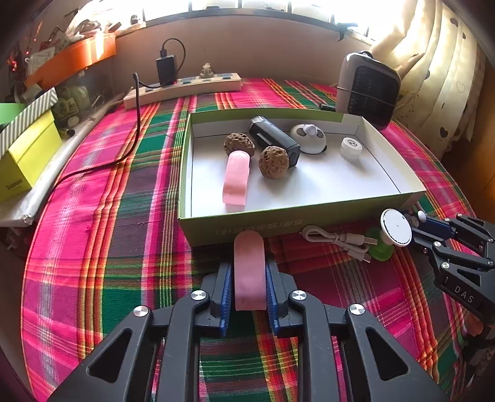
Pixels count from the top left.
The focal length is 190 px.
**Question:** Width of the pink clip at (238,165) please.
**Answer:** 0.017 metres

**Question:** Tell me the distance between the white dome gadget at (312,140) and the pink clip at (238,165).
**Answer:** 0.102 metres

